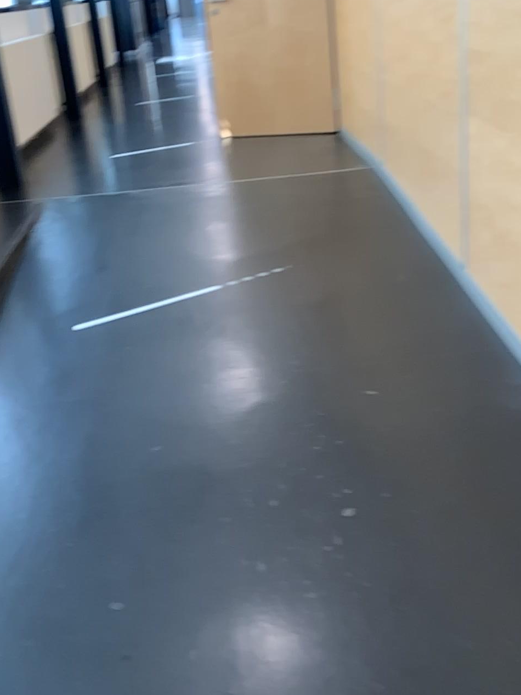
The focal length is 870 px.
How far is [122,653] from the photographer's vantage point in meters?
2.04

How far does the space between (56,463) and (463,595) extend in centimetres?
129

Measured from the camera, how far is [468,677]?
1.88 m

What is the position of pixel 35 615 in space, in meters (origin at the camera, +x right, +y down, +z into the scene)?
(-0.54, 0.64, 2.17)

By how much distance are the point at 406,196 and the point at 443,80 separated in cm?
99

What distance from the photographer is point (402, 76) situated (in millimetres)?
4237

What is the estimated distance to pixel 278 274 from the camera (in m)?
3.92

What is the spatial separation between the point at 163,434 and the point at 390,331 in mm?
1008

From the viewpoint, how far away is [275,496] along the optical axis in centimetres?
250

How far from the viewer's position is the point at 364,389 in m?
2.96

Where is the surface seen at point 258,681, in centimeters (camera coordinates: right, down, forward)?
(0, 71, 193)

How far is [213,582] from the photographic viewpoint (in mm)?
2211

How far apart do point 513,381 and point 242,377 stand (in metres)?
0.94

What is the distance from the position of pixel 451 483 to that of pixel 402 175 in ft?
7.83

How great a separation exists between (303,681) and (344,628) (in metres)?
0.17

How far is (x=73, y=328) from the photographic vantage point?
357 centimetres

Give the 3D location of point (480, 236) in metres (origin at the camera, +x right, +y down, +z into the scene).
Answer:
(0.85, -0.43, 3.33)

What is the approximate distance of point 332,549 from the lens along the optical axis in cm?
228
